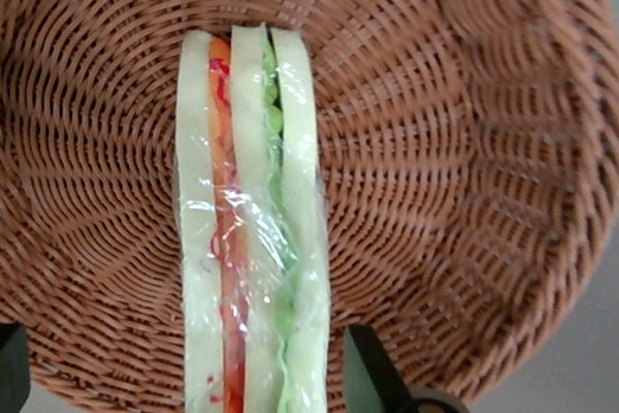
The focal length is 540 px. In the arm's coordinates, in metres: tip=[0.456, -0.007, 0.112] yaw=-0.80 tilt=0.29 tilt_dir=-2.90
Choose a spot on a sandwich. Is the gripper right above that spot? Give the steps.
Sandwich: pixel (248, 264)
Going straight down, the gripper lands at: (199, 302)
Gap right in the picture ≈ 0.015 m
Gap up in the picture ≈ 0.011 m
Picture right, in the arm's axes = (cos(yaw), sin(yaw)) = (cos(-0.80), sin(-0.80)) = (0.697, -0.717)
Picture up, in the arm's axes = (-sin(yaw), cos(yaw)) = (0.717, 0.697)
Move = gap right × picture right + gap up × picture up = 0.015 × (0.697, -0.717) + 0.011 × (0.717, 0.697) = (0.018, -0.003) m
New position = tip + move = (0.456, -0.007) + (0.018, -0.003) = (0.474, -0.010) m
Distance to move = √(0.018² + (-0.003)²) = 0.018 m
Lined up (within 0.02 m)? 0.018 < 0.02, so yes
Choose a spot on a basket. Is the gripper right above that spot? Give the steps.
Basket: pixel (32, 98)
Going straight down, the gripper lands at: (199, 302)
Gap right in the picture ≈ -0.095 m
Gap up in the picture ≈ 0.040 m
Picture right, in the arm's axes = (cos(yaw), sin(yaw)) = (cos(-0.80), sin(-0.80)) = (0.697, -0.717)
Picture up, in the arm's axes = (-sin(yaw), cos(yaw)) = (0.717, 0.697)
Move = gap right × picture right + gap up × picture up = -0.095 × (0.697, -0.717) + 0.040 × (0.717, 0.697) = (-0.038, 0.096) m
New position = tip + move = (0.456, -0.007) + (-0.038, 0.096) = (0.418, 0.089) m
Distance to move = √((-0.038)² + 0.096²) = 0.103 m
Lined up (within 0.02 m)? 0.103 ≥ 0.02, so no
